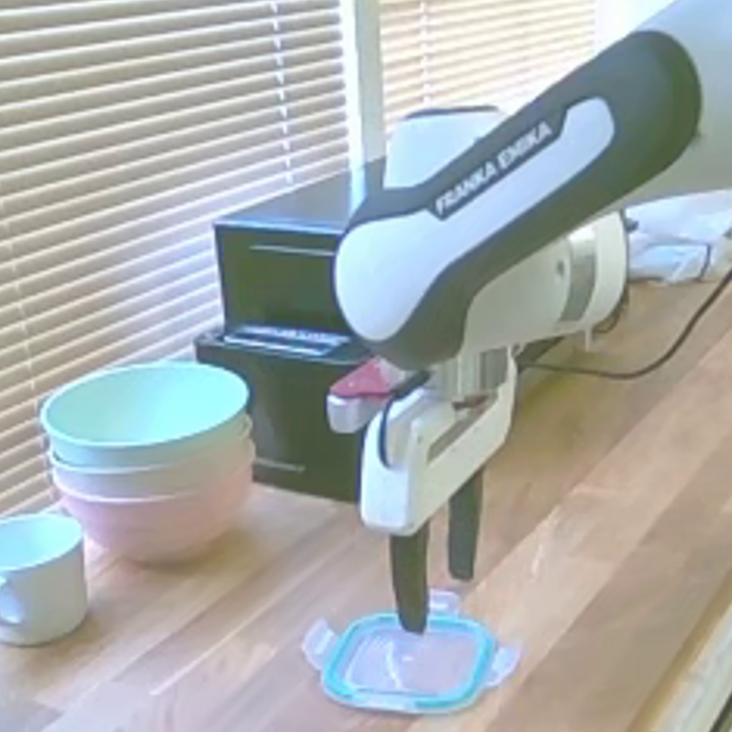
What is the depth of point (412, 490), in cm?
77.7
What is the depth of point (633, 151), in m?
0.524
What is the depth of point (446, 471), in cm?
82.7
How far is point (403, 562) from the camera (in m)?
0.840
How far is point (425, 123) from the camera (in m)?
0.732
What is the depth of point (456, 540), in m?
0.930
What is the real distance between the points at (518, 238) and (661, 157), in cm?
8.2
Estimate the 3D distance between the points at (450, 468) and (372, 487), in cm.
7.8
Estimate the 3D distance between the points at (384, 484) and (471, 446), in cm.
11.4
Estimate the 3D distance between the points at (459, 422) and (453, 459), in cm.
2.7
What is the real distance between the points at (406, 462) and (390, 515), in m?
0.037
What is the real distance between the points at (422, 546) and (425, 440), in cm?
8.5
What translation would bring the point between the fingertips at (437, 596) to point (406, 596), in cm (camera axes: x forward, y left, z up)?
-5.2, 2.5, 0.3
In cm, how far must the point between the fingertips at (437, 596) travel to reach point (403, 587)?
6.3
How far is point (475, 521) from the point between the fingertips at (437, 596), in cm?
6.4
